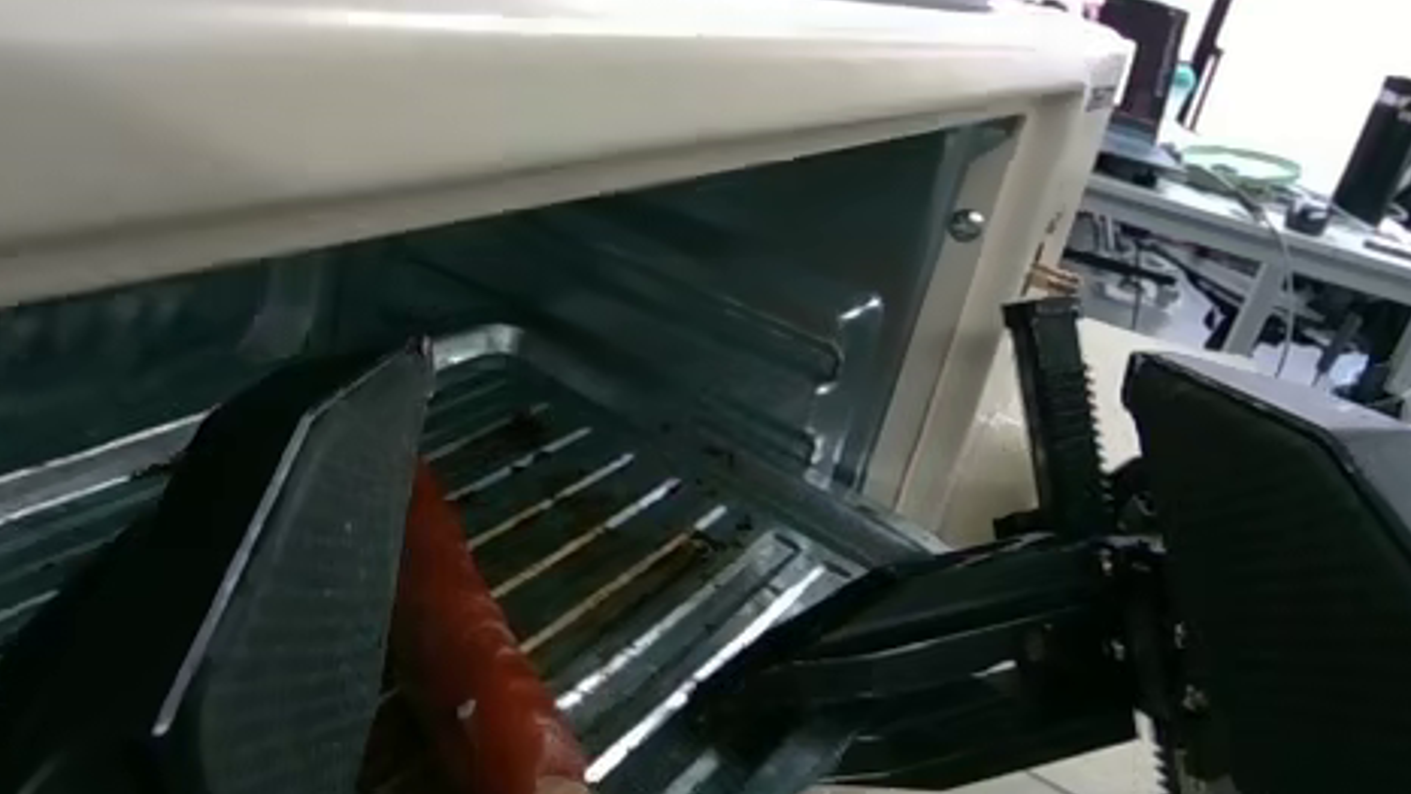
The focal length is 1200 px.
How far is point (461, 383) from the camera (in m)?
0.34
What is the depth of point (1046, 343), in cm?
25.9
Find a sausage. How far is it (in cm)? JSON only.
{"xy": [504, 743], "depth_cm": 19.3}
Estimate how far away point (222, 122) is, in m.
0.08
